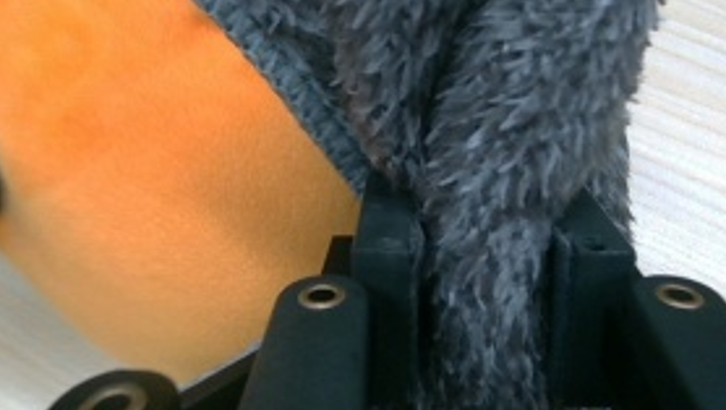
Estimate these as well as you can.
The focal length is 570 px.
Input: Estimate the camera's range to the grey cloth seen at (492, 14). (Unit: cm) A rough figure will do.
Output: 8 cm
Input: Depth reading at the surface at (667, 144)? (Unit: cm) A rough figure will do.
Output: 20 cm
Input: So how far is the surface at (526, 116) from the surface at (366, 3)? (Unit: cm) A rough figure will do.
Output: 3 cm
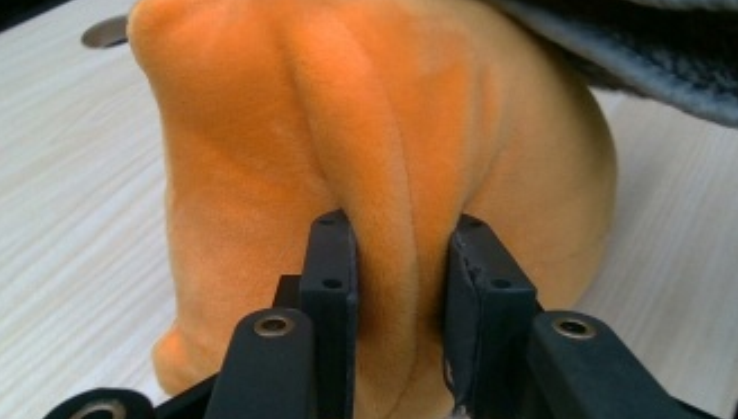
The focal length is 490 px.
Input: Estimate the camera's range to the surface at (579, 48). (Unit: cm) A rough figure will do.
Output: 13 cm
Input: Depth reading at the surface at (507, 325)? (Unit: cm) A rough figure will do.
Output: 8 cm
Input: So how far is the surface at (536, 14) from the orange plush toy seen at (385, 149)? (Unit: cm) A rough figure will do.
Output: 6 cm
